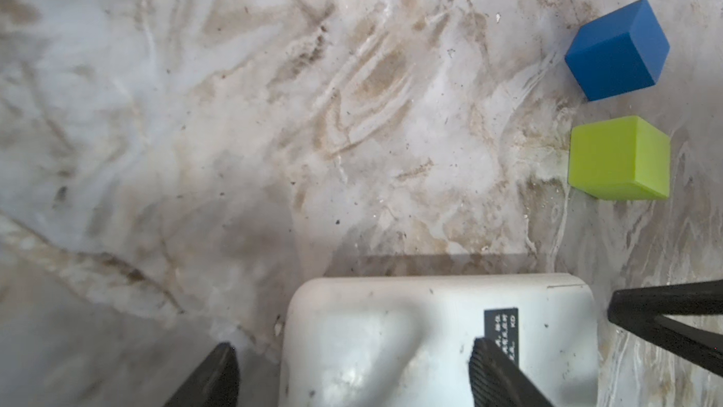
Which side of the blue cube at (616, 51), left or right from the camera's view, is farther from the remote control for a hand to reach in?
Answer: right
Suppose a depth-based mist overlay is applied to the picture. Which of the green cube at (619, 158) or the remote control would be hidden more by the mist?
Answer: the green cube
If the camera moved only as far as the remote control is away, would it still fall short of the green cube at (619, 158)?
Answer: yes
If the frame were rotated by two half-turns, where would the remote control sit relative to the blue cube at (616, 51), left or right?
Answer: left
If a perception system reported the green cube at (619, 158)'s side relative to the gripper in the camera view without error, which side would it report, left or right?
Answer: right
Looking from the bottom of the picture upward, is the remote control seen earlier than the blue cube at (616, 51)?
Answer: yes
